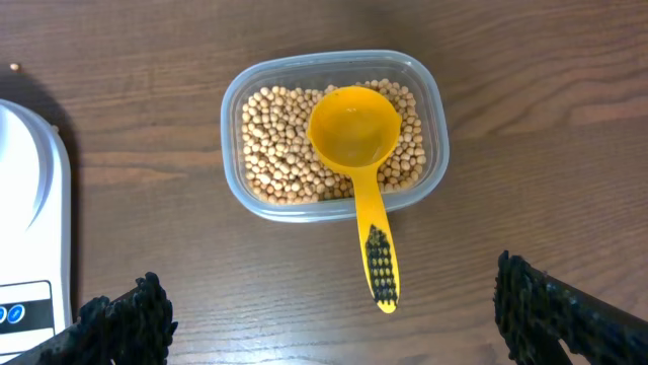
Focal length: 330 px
- gripper advance needed to reach the white scale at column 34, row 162 (inches): 6.7
- the small yellow plastic scoop left-right offset from the fingertips (inches): right 1.0
- depth to the small yellow plastic scoop (inches): 9.9
- the white scale left-right offset from the fingertips (inches): left 9.1
- the small yellow plastic scoop above/below tool axis (wrist cam) (inches): up 0.2
